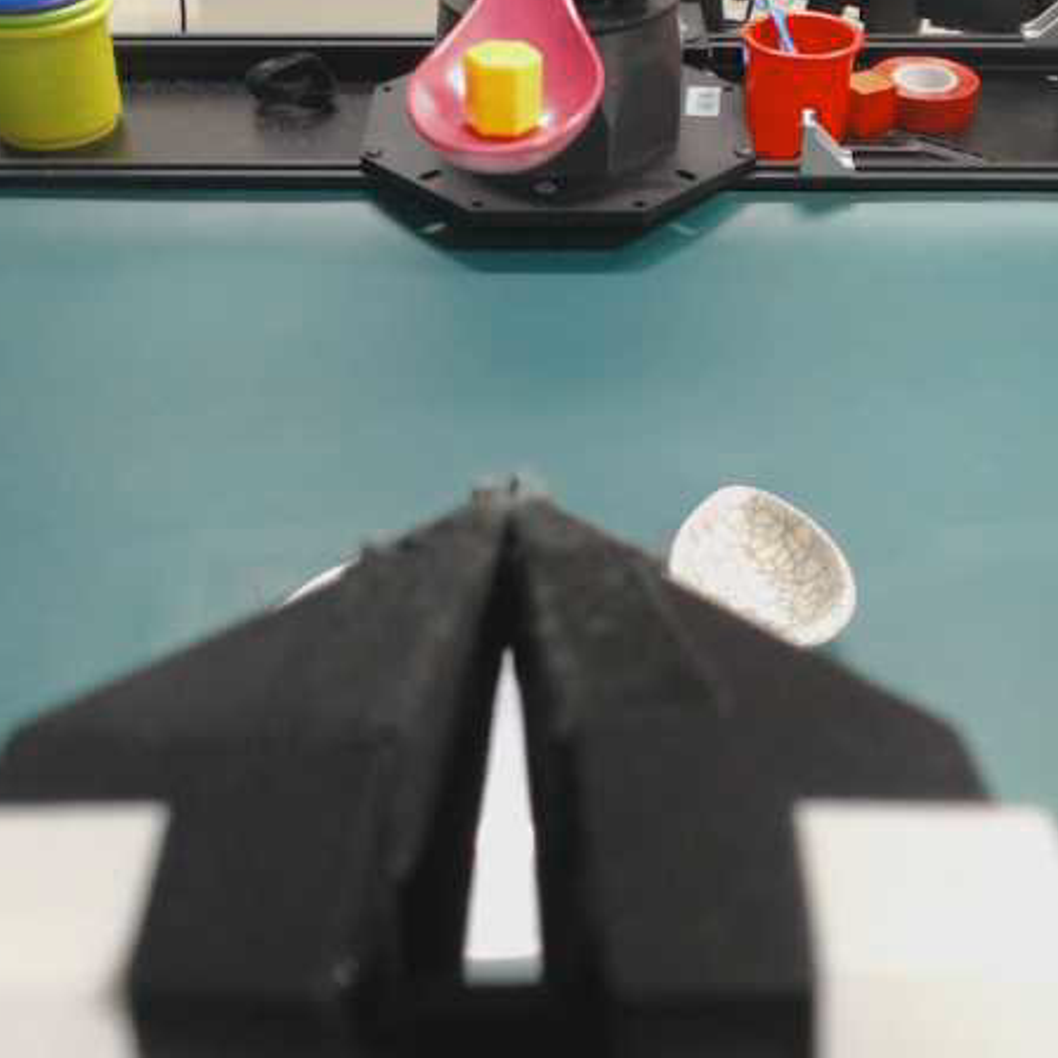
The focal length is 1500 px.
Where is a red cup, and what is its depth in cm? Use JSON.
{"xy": [808, 79], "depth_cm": 77.0}
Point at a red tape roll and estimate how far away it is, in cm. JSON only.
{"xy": [936, 90], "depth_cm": 81.9}
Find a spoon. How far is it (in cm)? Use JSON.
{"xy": [525, 5], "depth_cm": 69.4}
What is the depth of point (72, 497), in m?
0.573
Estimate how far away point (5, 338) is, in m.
0.658
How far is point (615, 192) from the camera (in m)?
0.722
